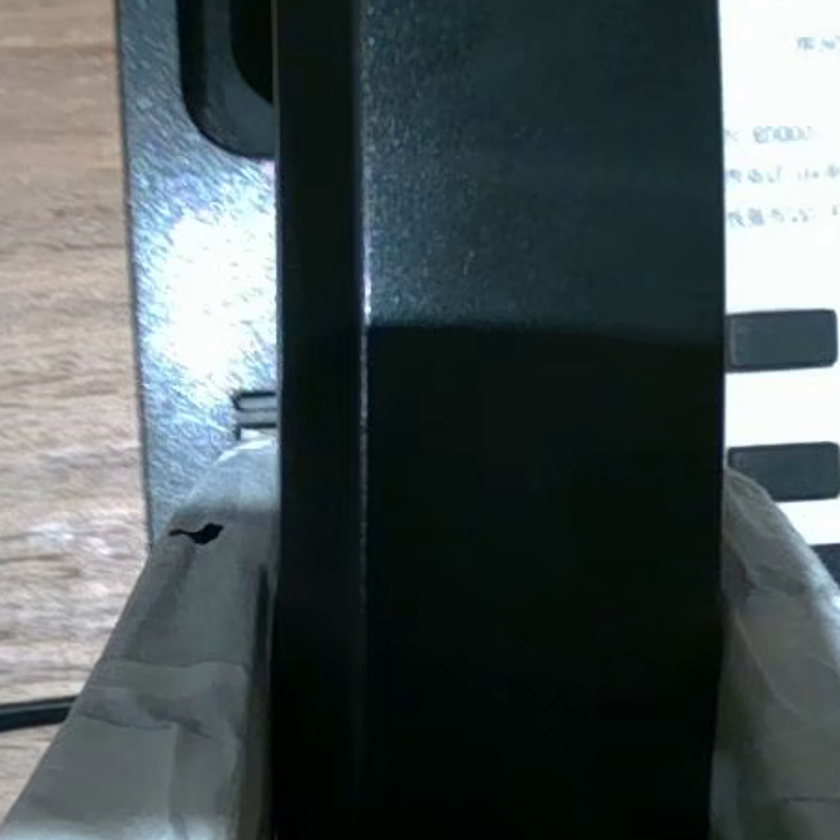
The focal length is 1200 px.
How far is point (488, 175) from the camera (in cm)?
8.9
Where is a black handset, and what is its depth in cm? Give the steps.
Position in the image: (499, 321)
Edges: (283, 509), (718, 506)
Apparent size = √((718 − 283)² + (509 − 506)²) = 435 px
Actual size ≈ 3.3 cm
Depth = focal length × actual size / apparent size = 1200 × 3.3 / 435 = 9.1 cm
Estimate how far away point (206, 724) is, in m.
0.080
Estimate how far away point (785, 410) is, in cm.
18.5
